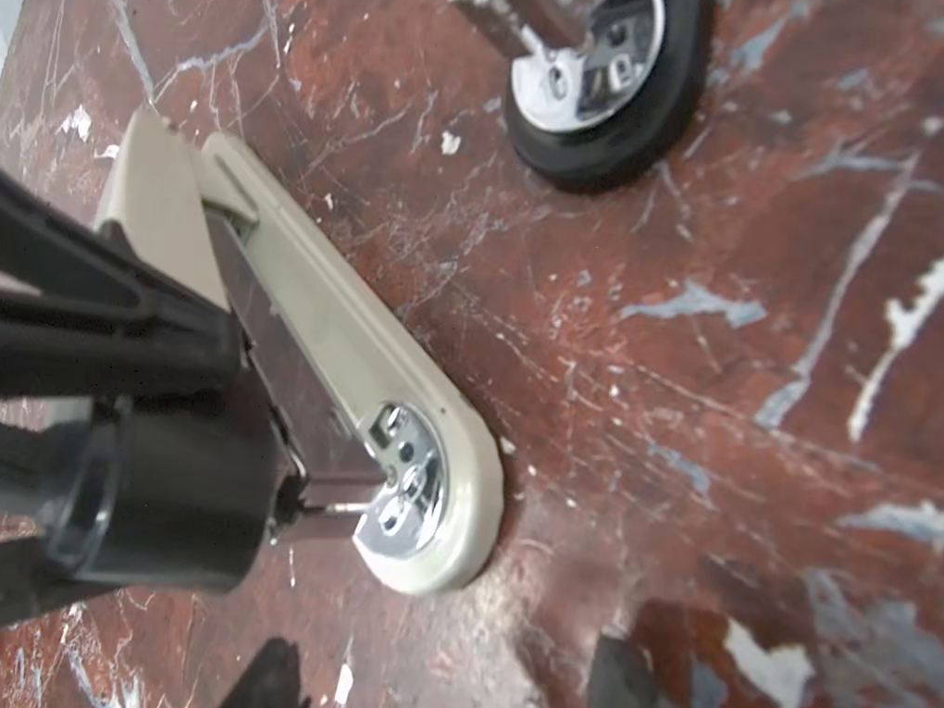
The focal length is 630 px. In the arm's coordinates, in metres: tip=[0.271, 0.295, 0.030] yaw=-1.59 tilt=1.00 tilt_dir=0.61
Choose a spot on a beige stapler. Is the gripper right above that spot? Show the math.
Beige stapler: at (341, 346)
Going straight down, the gripper lands at: (512, 644)
Offset right in the image ≈ -0.039 m
Offset up in the image ≈ 0.054 m
Image right, in the arm's axes = (cos(yaw), sin(yaw)) = (cos(-1.59), sin(-1.59)) = (-0.019, -1.000)
Image up, in the arm's axes = (-sin(yaw), cos(yaw)) = (1.000, -0.019)
Move = offset right × image right + offset up × image up = -0.039 × (-0.019, -1.000) + 0.054 × (1.000, -0.019) = (0.055, 0.038) m
Target = tip + move = (0.271, 0.295) + (0.055, 0.038) = (0.326, 0.333) m
Distance to move = √(0.055² + 0.038²) = 0.067 m
Lined up (within 0.02 m)? 0.067 ≥ 0.02, so no
